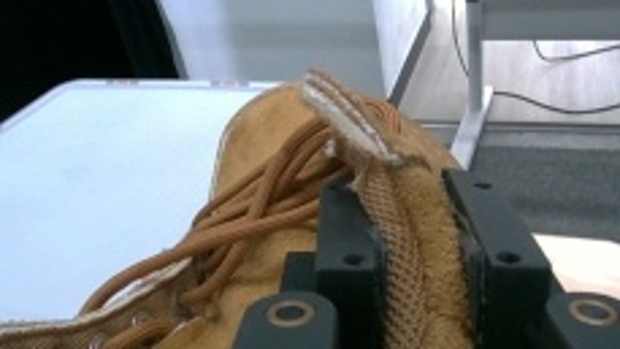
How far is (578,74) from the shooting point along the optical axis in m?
1.96

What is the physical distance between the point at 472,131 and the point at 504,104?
0.794ft

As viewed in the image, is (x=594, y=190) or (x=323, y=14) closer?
(x=594, y=190)

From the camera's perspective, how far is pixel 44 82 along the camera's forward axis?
1.57 metres

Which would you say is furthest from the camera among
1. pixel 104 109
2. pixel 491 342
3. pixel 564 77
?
pixel 564 77

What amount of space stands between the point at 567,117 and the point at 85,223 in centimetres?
169.8

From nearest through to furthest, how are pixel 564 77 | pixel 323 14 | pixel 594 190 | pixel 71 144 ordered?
pixel 71 144, pixel 594 190, pixel 323 14, pixel 564 77

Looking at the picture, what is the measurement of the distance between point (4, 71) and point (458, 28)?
1611 millimetres

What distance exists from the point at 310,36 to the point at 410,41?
0.47 meters

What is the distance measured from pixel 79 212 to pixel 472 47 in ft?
5.08

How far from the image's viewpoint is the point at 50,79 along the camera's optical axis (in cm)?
156.9

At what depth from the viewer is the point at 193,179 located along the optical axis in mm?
392

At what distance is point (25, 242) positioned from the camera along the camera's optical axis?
0.37m

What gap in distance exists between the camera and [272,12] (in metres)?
1.86

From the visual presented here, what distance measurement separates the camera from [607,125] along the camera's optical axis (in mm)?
1701

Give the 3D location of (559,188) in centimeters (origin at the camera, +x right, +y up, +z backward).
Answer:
(66.6, -3.6, -152.1)

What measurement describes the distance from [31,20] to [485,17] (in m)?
1.21

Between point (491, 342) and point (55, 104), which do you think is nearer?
point (491, 342)

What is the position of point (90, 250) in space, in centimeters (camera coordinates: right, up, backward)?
(-12.6, -4.4, -35.0)

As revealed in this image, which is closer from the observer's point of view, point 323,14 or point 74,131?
point 74,131

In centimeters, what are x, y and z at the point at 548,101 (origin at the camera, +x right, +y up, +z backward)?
(77.8, 23.8, -186.5)

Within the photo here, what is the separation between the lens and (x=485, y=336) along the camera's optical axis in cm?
7.9

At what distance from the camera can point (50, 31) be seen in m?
1.48
